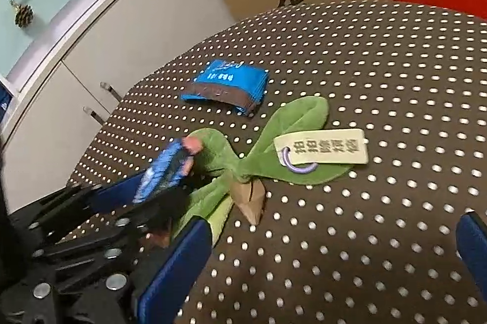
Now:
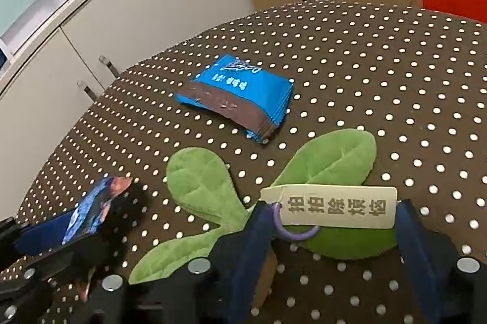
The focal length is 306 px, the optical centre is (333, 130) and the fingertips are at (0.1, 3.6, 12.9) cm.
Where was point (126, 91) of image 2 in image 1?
[137, 101]
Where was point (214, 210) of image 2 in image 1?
[219, 167]
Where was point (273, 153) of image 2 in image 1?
[257, 121]
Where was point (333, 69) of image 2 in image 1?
[297, 58]
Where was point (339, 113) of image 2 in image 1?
[301, 87]
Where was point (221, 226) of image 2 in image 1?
[224, 176]
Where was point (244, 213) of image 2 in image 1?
[240, 164]
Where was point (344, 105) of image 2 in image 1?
[305, 81]
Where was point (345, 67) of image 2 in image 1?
[305, 54]
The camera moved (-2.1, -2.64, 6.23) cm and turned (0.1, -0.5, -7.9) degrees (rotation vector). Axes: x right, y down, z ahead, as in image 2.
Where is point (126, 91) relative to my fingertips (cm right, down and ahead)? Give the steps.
Same point in image 1: (137, 101)
Lens distortion: large, but it mostly cancels out here
Without the rotation = (137, 101) rotated by (-0.1, 0.5, 7.9) degrees = (147, 75)
Disparity in x = 147 − 126 = 21 px
Pixels from centre = 147 − 333 = -186 px
Depth = (focal length × move right − pixels from centre × move ahead) ÷ disparity = (306 × (-2.1) − (-186) × 6.23) ÷ 21 = (-642.6 − (-1158.78)) ÷ 21 = 516.18 ÷ 21 = 24.6 cm
Right of the camera ≈ -20.2 cm
Down from the camera ≈ -3.8 cm
Offset = (right, down, depth) − fingertips = (-20.2, -3.8, 24.6) − (0.1, 3.6, 12.9) = (-20.3, -7.4, 11.7) cm
If I closed now, would that point be between the fingertips? no
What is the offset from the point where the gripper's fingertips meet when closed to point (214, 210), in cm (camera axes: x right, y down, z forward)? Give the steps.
Same point in image 1: (219, 167)
Lens distortion: too large to triangulate
Depth ≈ 13.9 cm
Right of the camera ≈ -5.9 cm
Down from the camera ≈ 4.0 cm
Offset = (right, down, depth) − fingertips = (-5.9, 4.0, 13.9) − (0.1, 3.6, 12.9) = (-6.0, 0.4, 1.0) cm
If I closed now, would that point be between the fingertips? no
